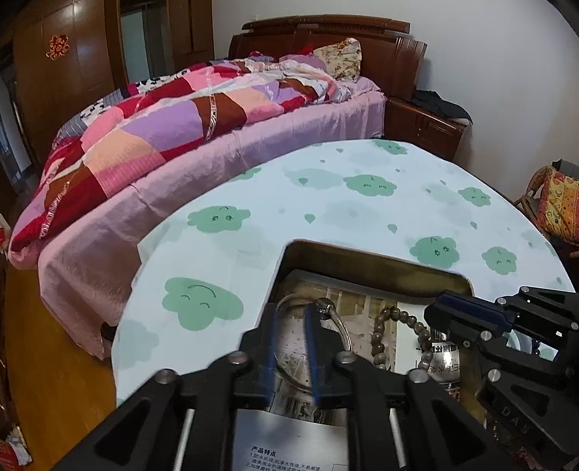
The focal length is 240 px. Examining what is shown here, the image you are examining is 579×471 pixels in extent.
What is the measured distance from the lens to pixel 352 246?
226mm

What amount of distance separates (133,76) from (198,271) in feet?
12.747

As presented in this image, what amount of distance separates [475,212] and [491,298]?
0.142 metres

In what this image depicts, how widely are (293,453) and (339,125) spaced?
1203mm

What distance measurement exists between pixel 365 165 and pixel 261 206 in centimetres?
16.7

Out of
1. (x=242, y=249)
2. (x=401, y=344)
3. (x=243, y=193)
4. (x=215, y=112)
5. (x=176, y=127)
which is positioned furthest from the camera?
(x=215, y=112)

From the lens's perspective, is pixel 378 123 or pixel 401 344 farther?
pixel 378 123

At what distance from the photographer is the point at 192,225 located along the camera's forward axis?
23.3 centimetres

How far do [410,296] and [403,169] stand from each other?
8.49 inches

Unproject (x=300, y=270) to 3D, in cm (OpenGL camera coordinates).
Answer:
(0.9, -2.8, -19.7)

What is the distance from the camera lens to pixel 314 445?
0.104 m

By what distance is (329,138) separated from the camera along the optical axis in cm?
105.1

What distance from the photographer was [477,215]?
0.858 ft

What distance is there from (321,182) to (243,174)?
0.332ft

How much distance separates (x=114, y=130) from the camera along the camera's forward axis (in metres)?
0.570

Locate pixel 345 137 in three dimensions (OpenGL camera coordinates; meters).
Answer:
(0.290, 0.506, -1.145)

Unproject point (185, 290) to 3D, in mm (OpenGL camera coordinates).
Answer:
(-85, -44, -180)

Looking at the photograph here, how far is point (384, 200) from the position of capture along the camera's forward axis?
272 mm

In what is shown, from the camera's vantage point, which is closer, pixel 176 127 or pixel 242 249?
pixel 242 249

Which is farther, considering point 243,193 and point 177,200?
point 177,200

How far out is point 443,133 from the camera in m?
1.122

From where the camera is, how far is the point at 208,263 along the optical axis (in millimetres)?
200

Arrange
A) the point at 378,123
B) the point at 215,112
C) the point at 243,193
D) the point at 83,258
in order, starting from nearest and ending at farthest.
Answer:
the point at 243,193 → the point at 83,258 → the point at 215,112 → the point at 378,123
